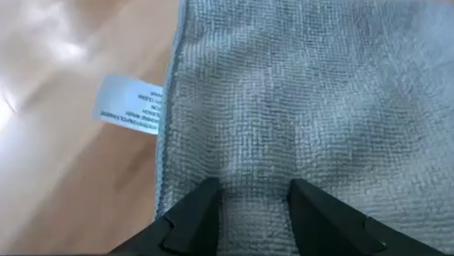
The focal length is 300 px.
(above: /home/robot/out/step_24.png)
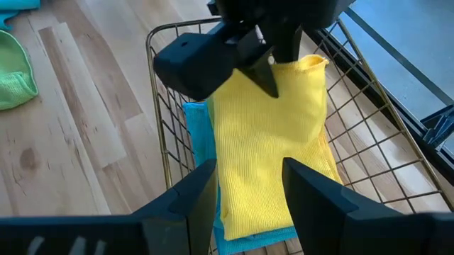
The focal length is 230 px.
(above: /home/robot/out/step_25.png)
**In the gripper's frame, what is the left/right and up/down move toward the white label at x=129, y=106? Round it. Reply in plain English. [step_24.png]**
The in-plane displacement between the gripper axis and the white label at x=129, y=106 amounts to 5 centimetres to the left and 3 centimetres up.

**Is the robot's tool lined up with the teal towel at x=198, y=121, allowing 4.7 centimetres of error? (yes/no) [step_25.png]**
No

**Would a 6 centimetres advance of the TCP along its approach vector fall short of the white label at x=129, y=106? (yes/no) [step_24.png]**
No

